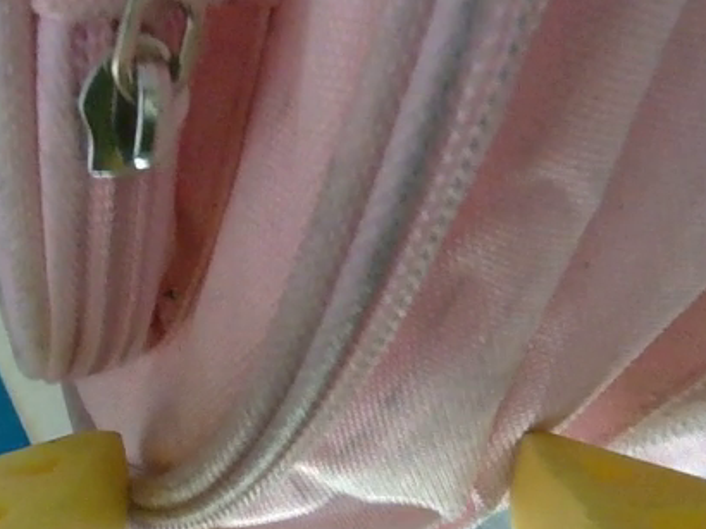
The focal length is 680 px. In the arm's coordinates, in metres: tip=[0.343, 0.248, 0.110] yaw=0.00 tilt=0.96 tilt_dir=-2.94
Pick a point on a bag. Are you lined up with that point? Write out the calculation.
Bag: at (500, 164)
Spot straight below the gripper: (321, 462)
Offset right in the picture ≈ 0.006 m
Offset up in the picture ≈ 0.045 m
Picture right, in the arm's axes = (cos(yaw), sin(yaw)) = (cos(0.00), sin(0.00)) = (1.000, 0.000)
Picture up, in the arm's axes = (-sin(yaw), cos(yaw)) = (0.000, 1.000)
Move = offset right · picture right + offset up · picture up = 0.006 · (1.000, 0.000) + 0.045 · (0.000, 1.000) = (0.006, 0.045) m
Target = tip + move = (0.343, 0.248) + (0.006, 0.045) = (0.349, 0.293) m
Distance to move = √(0.006² + 0.045²) = 0.045 m
Lined up (within 0.02 m)? 0.045 ≥ 0.02, so no
